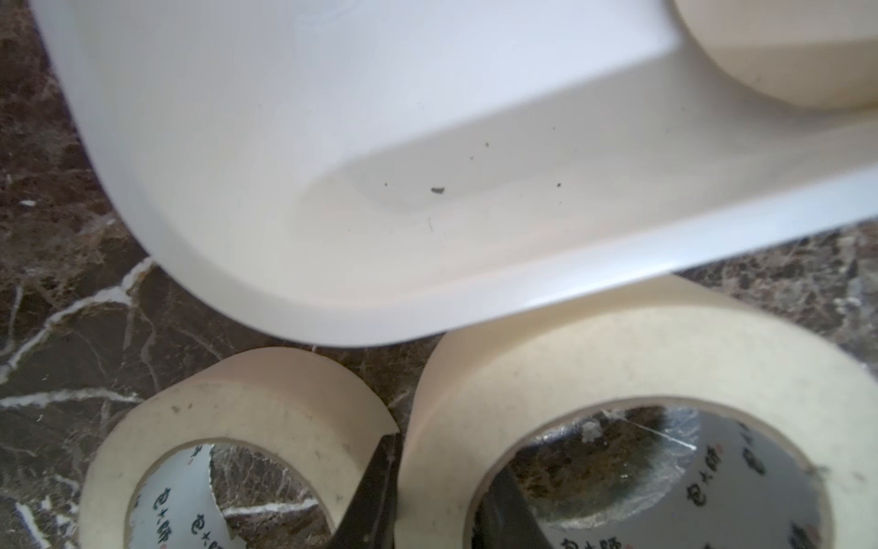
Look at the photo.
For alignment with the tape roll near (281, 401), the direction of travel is left.
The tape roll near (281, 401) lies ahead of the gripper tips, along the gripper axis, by 0.01 m.
